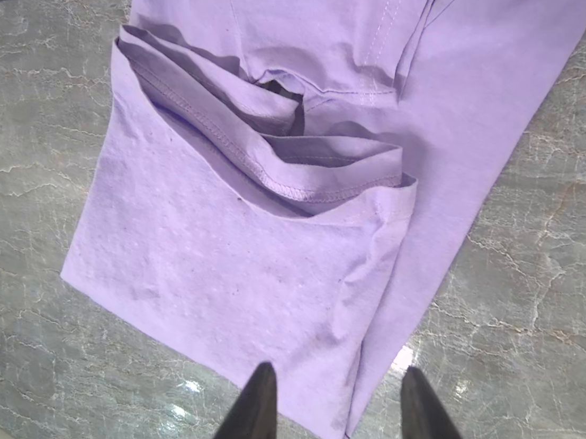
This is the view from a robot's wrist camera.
How much lateral travel brings the tool tip in line with the stitched sleeve hem in mm? Roughly is fine.
Answer:
left: 33
What is the forward (approach-axis) distance from the jaw tips to the stitched sleeve hem in mm? Roughly is fine. Number only.
Answer:
151
